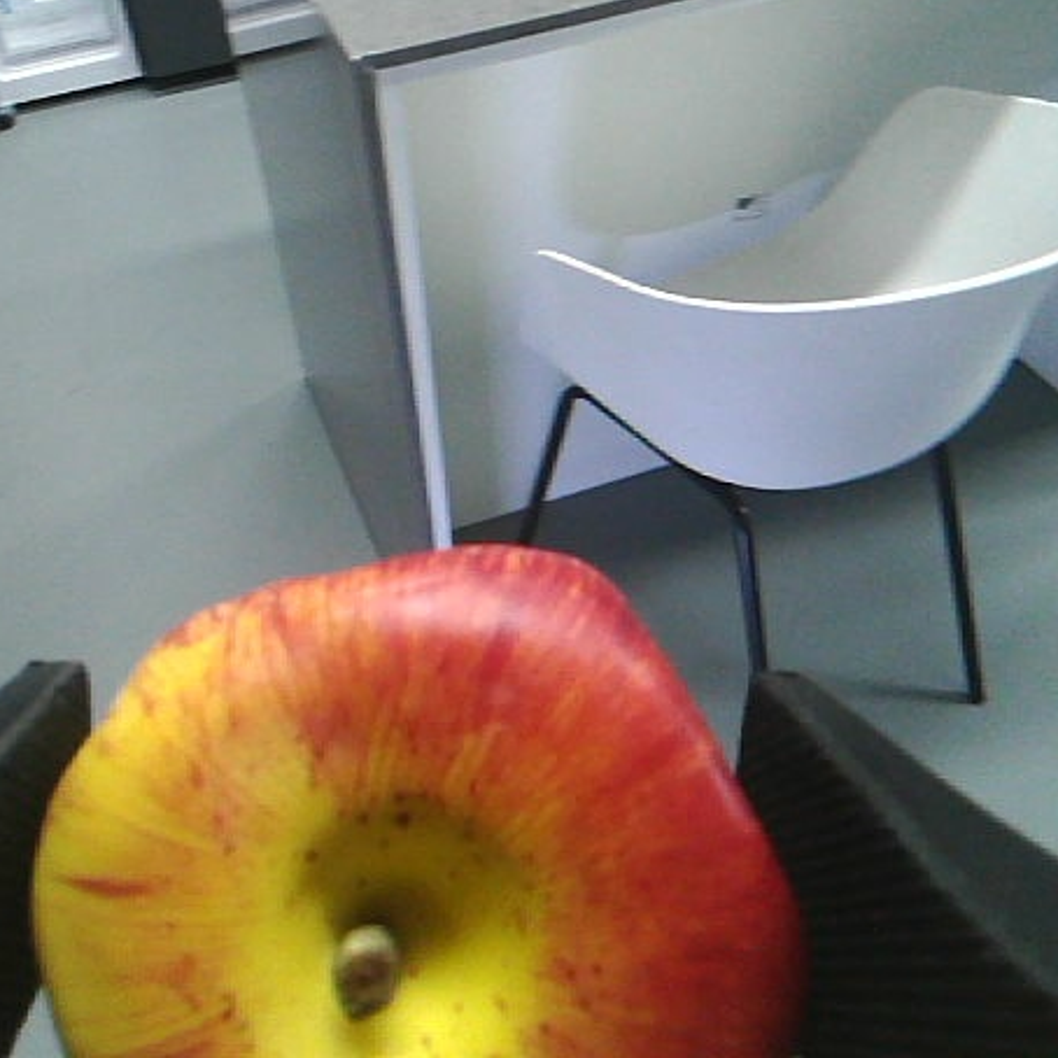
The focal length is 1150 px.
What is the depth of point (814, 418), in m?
1.055
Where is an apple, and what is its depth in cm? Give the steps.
Location: (413, 802)
Edges: (52, 801), (746, 801)
Size in pixels = 746 − 52 = 694 px
Physical size ≈ 6.0 cm
Depth = focal length × physical size ÷ size in pixels = 1150 × 6.0 ÷ 694 = 9.9 cm
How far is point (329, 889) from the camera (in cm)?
10.0
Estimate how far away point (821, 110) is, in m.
1.354
